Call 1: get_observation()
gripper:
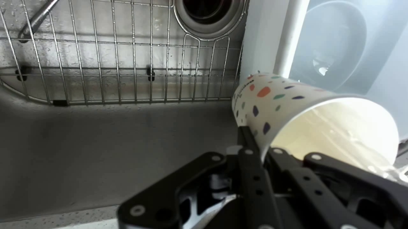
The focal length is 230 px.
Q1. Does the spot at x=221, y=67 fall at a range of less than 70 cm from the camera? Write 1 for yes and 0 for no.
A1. 1

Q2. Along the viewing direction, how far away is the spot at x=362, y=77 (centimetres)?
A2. Roughly 47.9 cm.

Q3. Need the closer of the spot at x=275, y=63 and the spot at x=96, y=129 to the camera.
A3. The spot at x=275, y=63, I think.

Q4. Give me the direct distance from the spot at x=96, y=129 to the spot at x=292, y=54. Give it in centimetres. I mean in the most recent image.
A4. Somewhere around 31.1 cm.

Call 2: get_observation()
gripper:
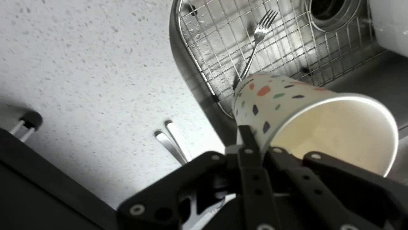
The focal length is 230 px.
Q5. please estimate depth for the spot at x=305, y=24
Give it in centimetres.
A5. The spot at x=305, y=24 sits about 52.4 cm away.

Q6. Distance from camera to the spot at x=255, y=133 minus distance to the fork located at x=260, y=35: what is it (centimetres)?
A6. I'd say -34.3 cm.

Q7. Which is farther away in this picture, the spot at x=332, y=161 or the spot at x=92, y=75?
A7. The spot at x=92, y=75 is farther.

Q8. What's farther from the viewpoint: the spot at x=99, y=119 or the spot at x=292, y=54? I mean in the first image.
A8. I'd go with the spot at x=99, y=119.

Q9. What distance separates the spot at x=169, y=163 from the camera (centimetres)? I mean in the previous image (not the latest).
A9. About 34.7 cm.

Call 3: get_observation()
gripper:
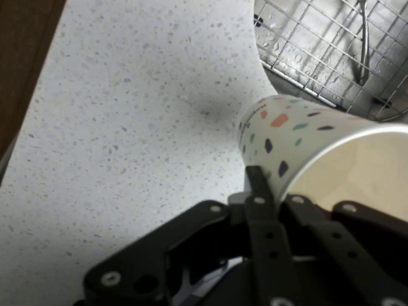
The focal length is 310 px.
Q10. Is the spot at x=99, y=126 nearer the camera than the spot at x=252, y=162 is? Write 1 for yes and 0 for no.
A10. 0

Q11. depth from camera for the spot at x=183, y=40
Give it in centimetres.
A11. It's about 22.3 cm away.

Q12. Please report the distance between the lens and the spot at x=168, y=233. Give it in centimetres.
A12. The spot at x=168, y=233 sits about 10.5 cm away.

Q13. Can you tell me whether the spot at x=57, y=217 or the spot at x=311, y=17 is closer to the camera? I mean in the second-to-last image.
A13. The spot at x=57, y=217 is nearer.

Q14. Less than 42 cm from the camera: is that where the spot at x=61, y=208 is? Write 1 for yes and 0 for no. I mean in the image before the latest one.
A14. 1

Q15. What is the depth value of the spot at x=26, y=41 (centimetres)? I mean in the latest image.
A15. Its depth is about 107.1 cm.

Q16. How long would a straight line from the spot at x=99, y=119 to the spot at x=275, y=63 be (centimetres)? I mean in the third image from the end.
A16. About 29.9 cm apart.

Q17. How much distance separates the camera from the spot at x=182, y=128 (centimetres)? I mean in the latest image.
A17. 25.1 cm, roughly.

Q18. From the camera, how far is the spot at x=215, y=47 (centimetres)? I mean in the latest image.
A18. Roughly 22.8 cm from the viewpoint.

